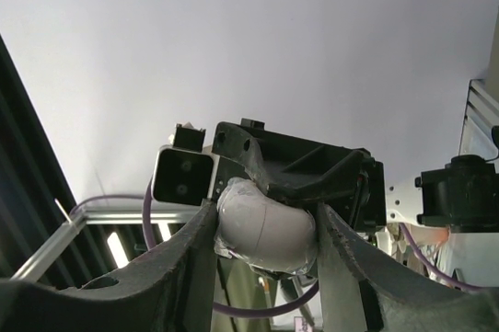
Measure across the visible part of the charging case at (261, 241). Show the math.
Physical size: about 2.5 cm
Edge pixels: (252, 267), (276, 201)
Apparent size = sqrt((276 - 252)^2 + (267 - 201)^2) = 70 px
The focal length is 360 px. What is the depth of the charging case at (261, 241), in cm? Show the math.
Depth = focal length * physical size / apparent size = 360 * 2.5 / 70 = 12.9 cm
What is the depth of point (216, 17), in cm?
65.0
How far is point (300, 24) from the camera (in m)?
0.644
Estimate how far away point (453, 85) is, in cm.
67.4
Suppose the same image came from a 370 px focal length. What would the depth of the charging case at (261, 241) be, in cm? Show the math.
Depth = focal length * physical size / apparent size = 370 * 2.5 / 70 = 13.2 cm
